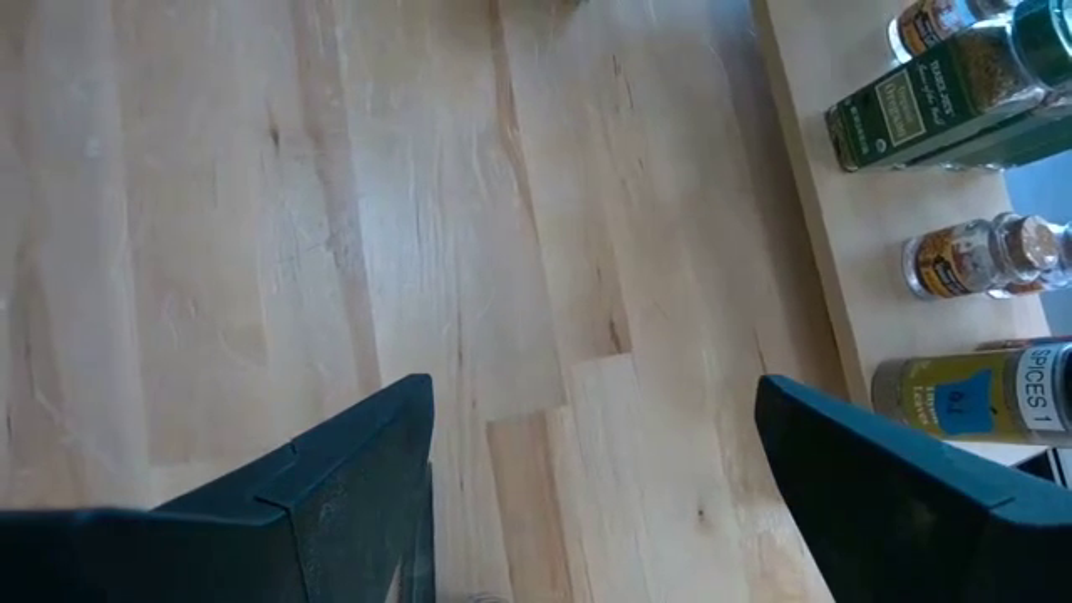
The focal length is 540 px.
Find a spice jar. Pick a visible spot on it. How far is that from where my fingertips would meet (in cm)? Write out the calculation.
Where the fingertips would meet: pixel (597, 394), depth ≈ 10.9 cm
Spice jar: pixel (977, 257), depth ≈ 29.2 cm
Ahead = object depth - fingertip depth = 29.2 - 10.9 = 18.3 cm
Right of the fingertips ≈ 22.4 cm
Down from the fingertips ≈ -4.3 cm
Total distance = √(ahead² + right² + down²) = √(18.3² + 22.4² + (-4.3)²) = 29.2 cm
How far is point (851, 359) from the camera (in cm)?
30.0
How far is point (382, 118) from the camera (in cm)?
26.0
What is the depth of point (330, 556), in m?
0.067
